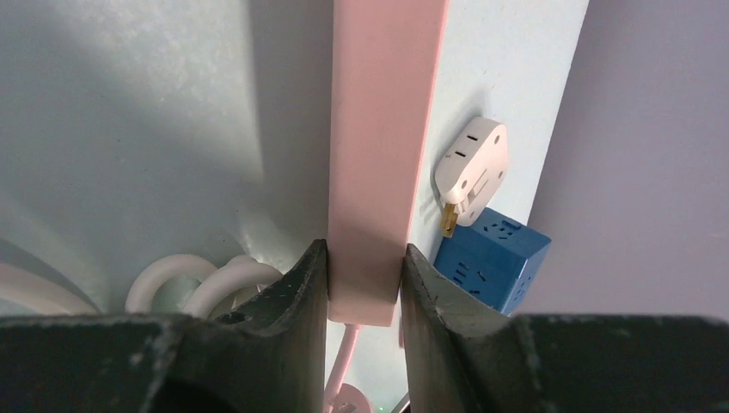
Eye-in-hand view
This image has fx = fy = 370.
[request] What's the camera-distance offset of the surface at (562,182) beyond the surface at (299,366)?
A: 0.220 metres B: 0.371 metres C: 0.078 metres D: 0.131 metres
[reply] B
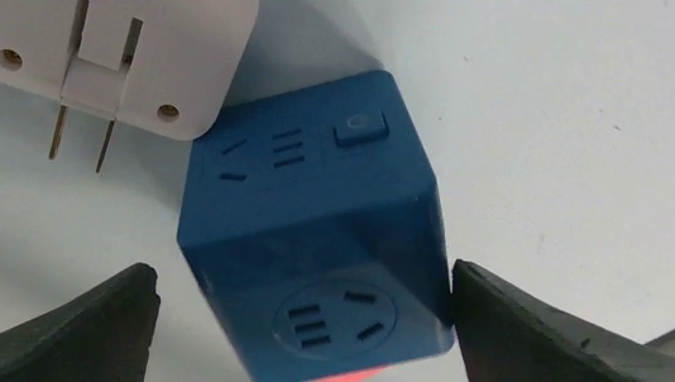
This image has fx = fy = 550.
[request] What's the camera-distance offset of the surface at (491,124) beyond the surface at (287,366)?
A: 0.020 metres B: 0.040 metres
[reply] B
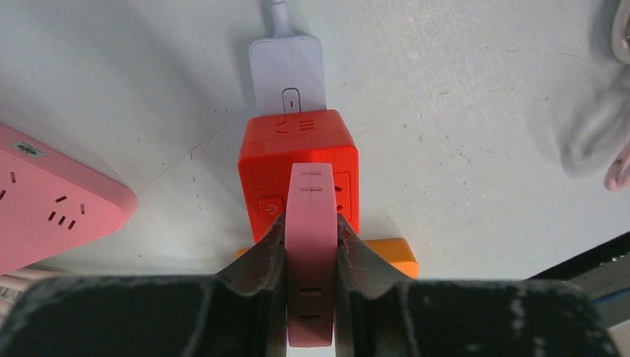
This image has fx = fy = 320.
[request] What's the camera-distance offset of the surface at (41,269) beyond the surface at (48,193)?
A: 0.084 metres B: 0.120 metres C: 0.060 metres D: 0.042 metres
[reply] C
